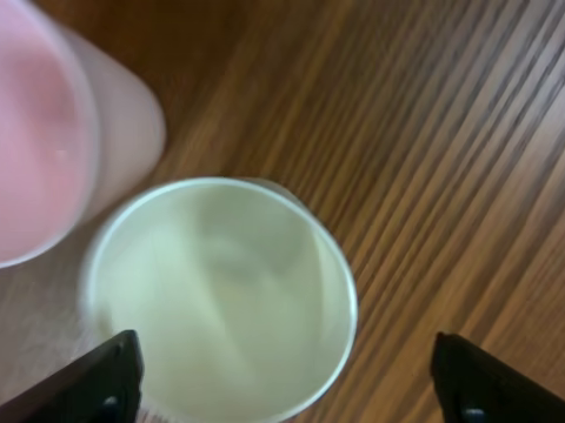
(1) how much left or right till im lined up with the pink cup
Solution: That's 6.7 cm to the left.
(2) Relative to the claw's center line in the wrist camera, how far up or down is the pink cup?
Solution: About 5.1 cm up.
(3) Tell me the distance from the viewpoint to the pink cup.
Solution: Around 10.1 cm.
